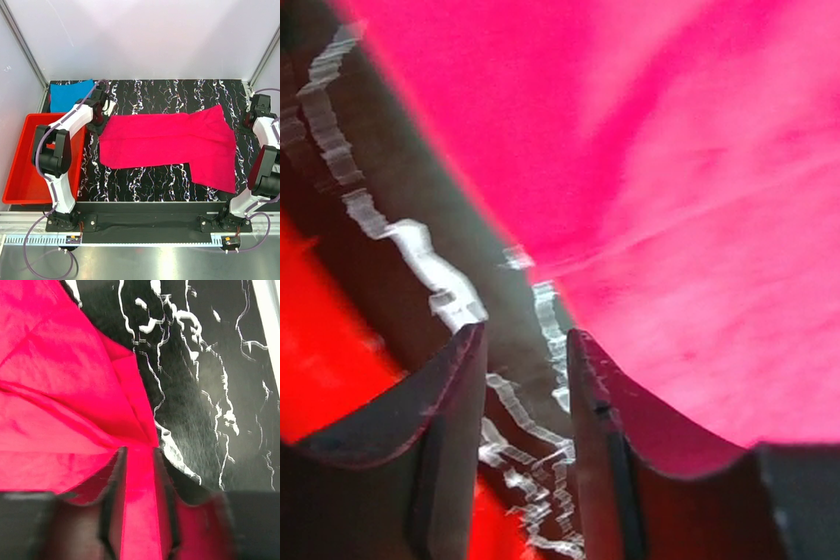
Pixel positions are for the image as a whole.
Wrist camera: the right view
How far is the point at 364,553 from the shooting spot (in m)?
0.055

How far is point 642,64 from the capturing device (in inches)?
5.88

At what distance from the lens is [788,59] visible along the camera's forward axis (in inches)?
5.70

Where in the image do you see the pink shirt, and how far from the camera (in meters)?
(767, 127), 0.155 meters

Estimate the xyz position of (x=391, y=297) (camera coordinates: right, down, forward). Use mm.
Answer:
(-61, 6, 204)

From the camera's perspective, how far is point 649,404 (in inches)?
3.65

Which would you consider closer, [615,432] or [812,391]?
[615,432]

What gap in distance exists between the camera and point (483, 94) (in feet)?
0.522

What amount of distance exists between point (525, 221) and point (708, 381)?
0.290 ft

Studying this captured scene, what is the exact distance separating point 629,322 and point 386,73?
0.110 m

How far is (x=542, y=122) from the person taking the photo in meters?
0.162

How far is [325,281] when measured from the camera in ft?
0.648

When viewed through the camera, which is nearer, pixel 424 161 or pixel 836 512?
pixel 836 512

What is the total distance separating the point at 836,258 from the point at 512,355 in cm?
11.2

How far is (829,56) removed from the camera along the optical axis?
5.65 inches

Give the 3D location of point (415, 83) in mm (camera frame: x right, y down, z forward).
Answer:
(-41, -56, 159)

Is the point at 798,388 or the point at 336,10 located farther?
the point at 798,388
